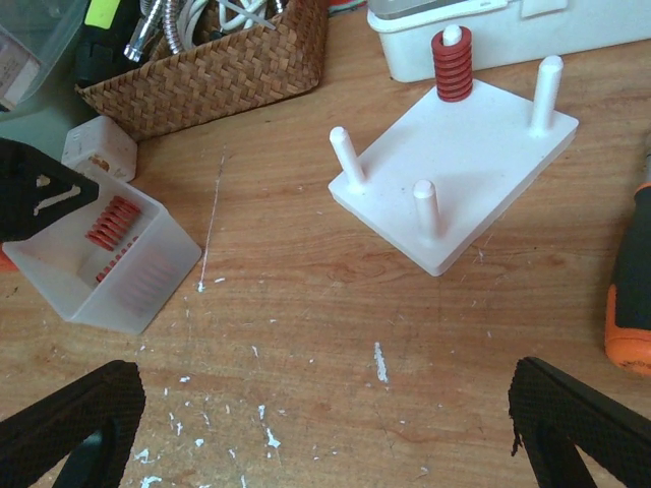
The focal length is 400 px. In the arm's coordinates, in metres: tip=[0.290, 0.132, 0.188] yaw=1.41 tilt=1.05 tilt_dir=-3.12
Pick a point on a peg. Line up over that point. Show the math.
Peg: pixel (347, 158)
Spot straight below the gripper: (416, 442)
Gap right in the picture ≈ -0.022 m
Gap up in the picture ≈ 0.186 m
Picture right, in the arm's axes = (cos(yaw), sin(yaw)) = (cos(1.41), sin(1.41)) = (0.160, 0.987)
Picture up, in the arm's axes = (-sin(yaw), cos(yaw)) = (-0.987, 0.160)
Move = gap right × picture right + gap up × picture up = -0.022 × (0.160, 0.987) + 0.186 × (-0.987, 0.160) = (-0.187, 0.008) m
Goal = tip + move = (0.290, 0.132) + (-0.187, 0.008) = (0.103, 0.140) m
Length of the move = √((-0.187)² + 0.008²) = 0.187 m
Lined up before moving (within 0.02 m)? 0.187 ≥ 0.02, so no
